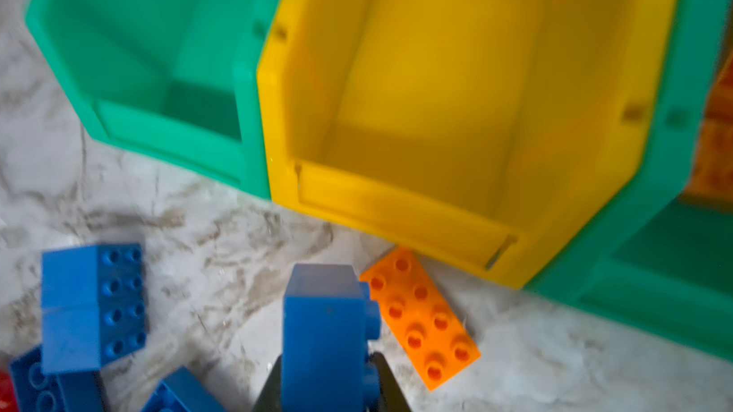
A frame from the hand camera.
Taking depth into account, the orange brick at (x=419, y=318) and the blue brick at (x=321, y=328) are 0.104 meters apart.
The width across the orange brick at (x=419, y=318) works out to 0.032 meters.
Of the orange brick at (x=419, y=318) and the blue brick at (x=321, y=328), the camera is closer to the blue brick.
